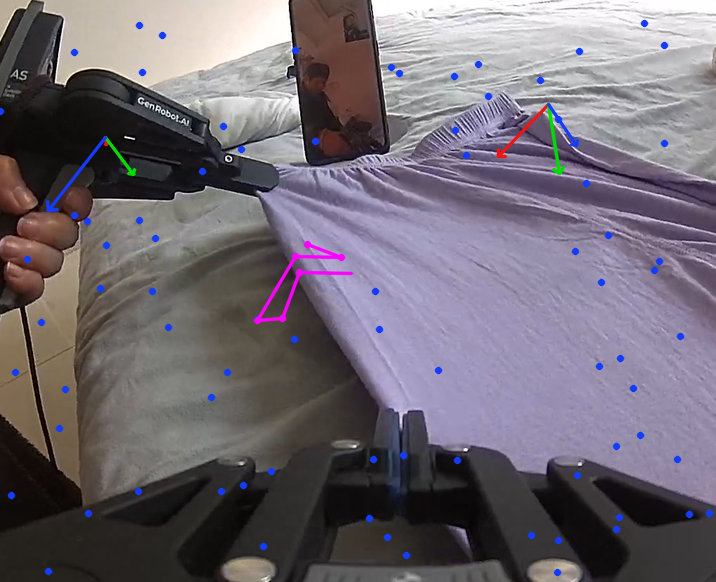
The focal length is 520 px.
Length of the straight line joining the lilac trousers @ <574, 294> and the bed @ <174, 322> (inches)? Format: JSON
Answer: {"value_in": 8.7}
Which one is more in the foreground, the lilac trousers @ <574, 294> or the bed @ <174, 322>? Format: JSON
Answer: {"value": "lilac trousers"}
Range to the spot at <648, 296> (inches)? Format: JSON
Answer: {"value_in": 8.7}
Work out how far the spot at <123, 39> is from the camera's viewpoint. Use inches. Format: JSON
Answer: {"value_in": 53.9}
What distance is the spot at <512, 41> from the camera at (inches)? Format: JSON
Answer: {"value_in": 27.3}
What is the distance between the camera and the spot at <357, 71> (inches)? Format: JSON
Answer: {"value_in": 16.7}
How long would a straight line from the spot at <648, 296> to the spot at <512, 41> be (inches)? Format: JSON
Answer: {"value_in": 24.1}
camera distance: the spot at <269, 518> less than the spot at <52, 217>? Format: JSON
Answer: {"value": true}
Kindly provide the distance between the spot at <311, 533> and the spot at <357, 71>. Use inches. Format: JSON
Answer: {"value_in": 16.6}
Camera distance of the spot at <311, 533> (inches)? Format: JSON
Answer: {"value_in": 2.7}
